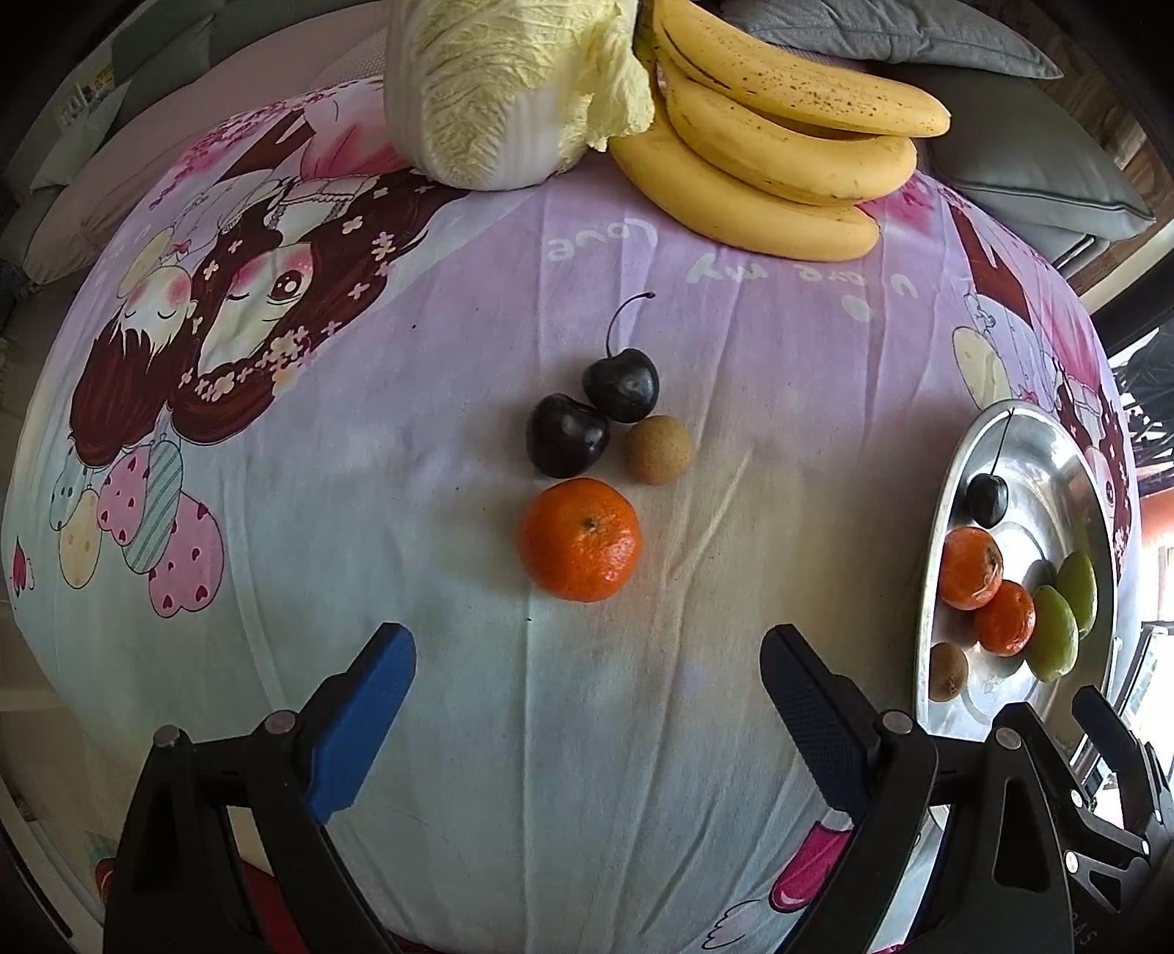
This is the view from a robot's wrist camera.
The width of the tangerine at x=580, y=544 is 1.5 inches.
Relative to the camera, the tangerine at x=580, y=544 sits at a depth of 5.3 inches.
